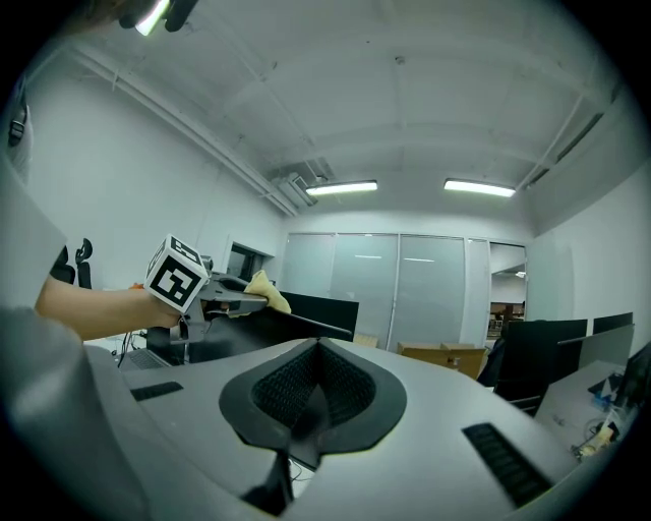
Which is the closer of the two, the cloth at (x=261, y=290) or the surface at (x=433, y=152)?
The cloth at (x=261, y=290)
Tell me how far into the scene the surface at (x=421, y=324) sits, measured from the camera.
2.16m
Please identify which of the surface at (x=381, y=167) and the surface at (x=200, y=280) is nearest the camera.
The surface at (x=200, y=280)
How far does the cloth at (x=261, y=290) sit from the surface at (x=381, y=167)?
3.28m
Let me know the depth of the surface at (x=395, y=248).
2.56m
